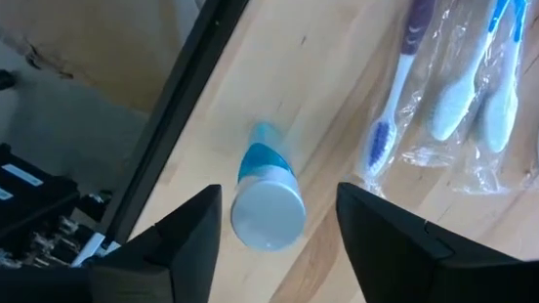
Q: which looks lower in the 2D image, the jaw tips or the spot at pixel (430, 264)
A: the spot at pixel (430, 264)
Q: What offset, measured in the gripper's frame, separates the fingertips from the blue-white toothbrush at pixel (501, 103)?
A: right 11.1 centimetres; up 2.1 centimetres; forward 5.8 centimetres
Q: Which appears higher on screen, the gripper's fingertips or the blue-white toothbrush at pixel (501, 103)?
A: the blue-white toothbrush at pixel (501, 103)
